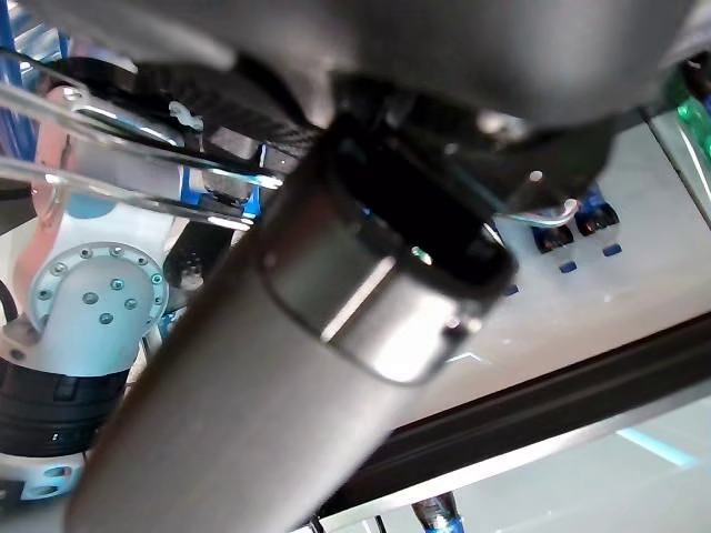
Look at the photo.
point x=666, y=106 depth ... 64.0 centimeters
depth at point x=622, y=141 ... 68.5 centimeters
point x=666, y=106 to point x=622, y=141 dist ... 8.9 centimeters
